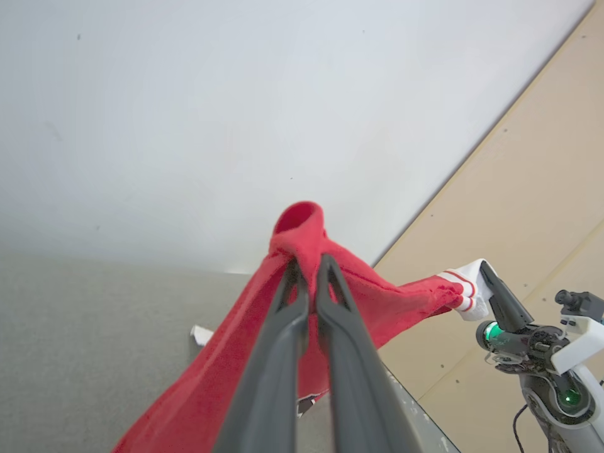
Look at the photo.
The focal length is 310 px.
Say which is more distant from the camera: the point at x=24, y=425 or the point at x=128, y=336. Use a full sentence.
When the point at x=24, y=425 and the point at x=128, y=336 are compared by camera distance, the farther is the point at x=128, y=336.

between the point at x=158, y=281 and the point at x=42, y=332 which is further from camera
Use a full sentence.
Measured from the camera, the farther of the point at x=158, y=281 and the point at x=42, y=332 is the point at x=158, y=281.

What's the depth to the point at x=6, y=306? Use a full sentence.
The point at x=6, y=306 has a depth from the camera of 297 mm.

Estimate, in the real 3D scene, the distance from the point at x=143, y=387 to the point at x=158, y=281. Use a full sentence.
The Euclidean distance from the point at x=143, y=387 to the point at x=158, y=281 measures 179 mm.

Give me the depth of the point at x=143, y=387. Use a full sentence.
The estimated depth of the point at x=143, y=387 from the camera is 316 mm.

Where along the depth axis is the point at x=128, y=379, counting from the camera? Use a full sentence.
Looking through the camera, the point at x=128, y=379 is about 314 mm away.

